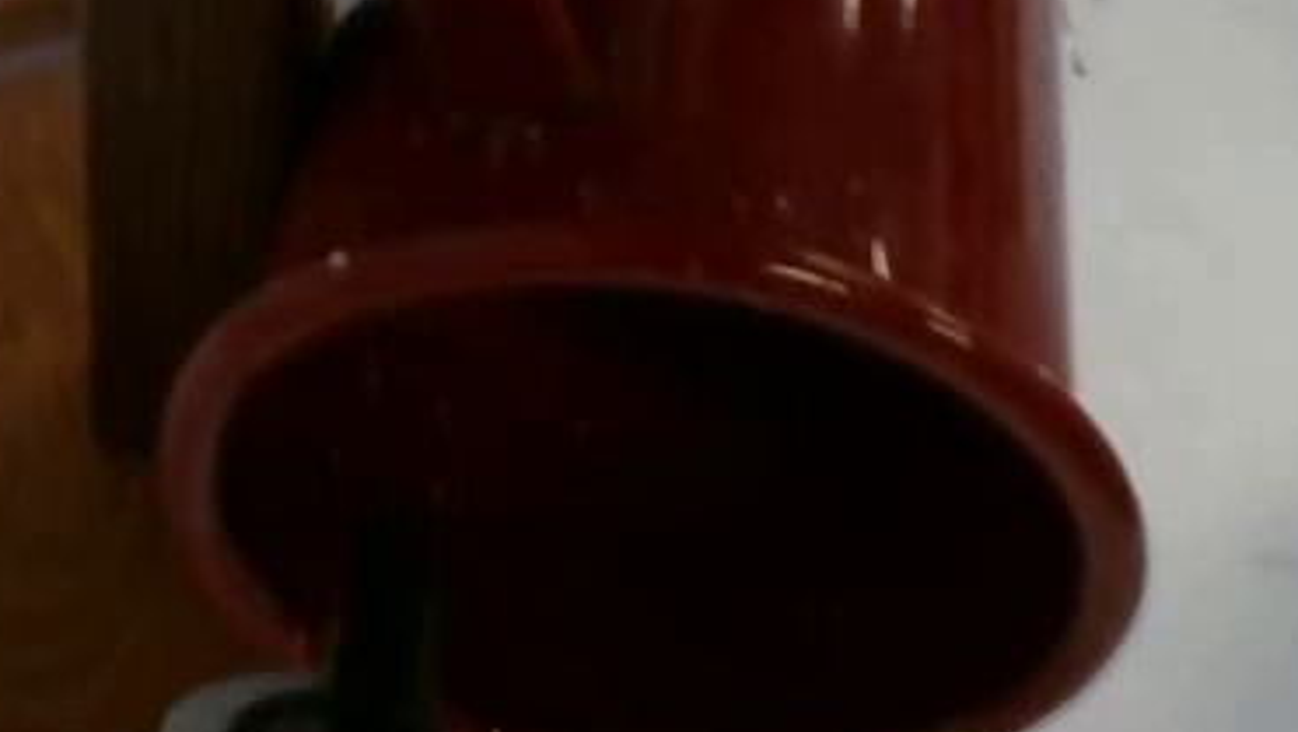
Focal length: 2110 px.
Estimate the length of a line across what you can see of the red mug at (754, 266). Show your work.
Real size ≈ 7.8 cm
Opposite edges: (309, 140), (1063, 354)
Size in pixels = √((1063 - 309)² + (354 - 140)²) = 784 px
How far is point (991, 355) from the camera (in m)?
0.193
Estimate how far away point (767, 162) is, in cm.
19.6
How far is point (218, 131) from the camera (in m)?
0.226
